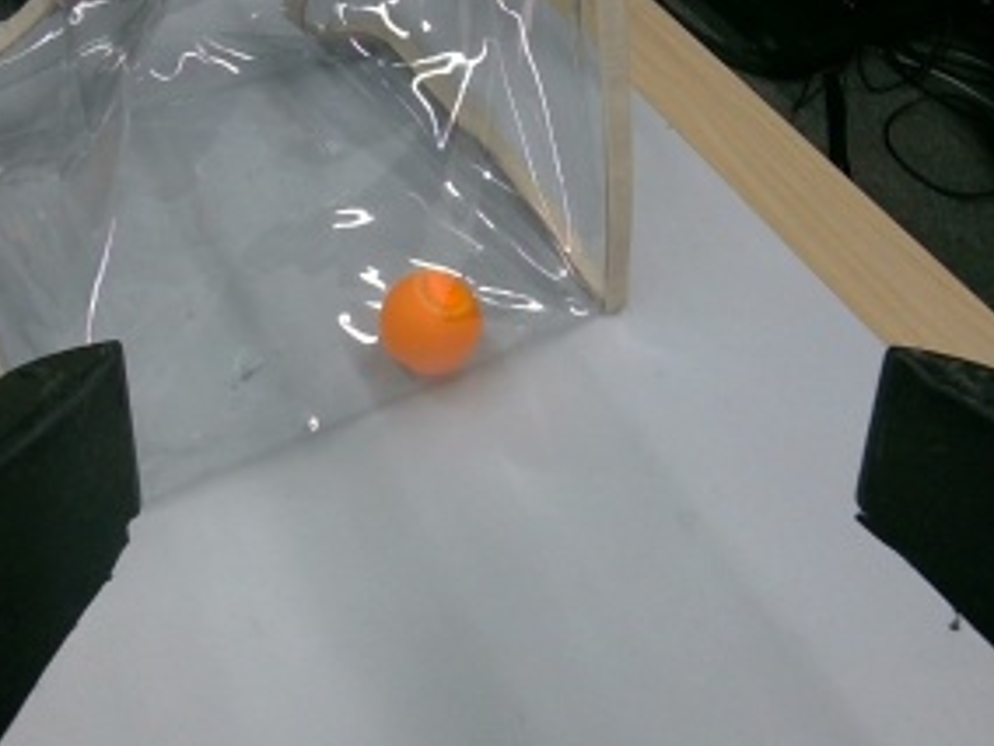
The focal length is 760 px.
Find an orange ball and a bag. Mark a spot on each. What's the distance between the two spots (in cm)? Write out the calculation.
Orange ball: pixel (432, 306), depth: about 28.6 cm
Bag: pixel (225, 110), depth: about 38.0 cm
Difference in the image plane: about 14.4 cm
Depth difference = 38.0 - 28.6 = 9.4 cm
Distance = sqrt(difference in the image plane^2 + depth difference^2) = sqrt(14.4^2 + 9.4^2) = 17.2 cm
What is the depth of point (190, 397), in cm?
29.1
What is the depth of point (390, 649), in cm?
25.0
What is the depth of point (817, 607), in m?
0.28
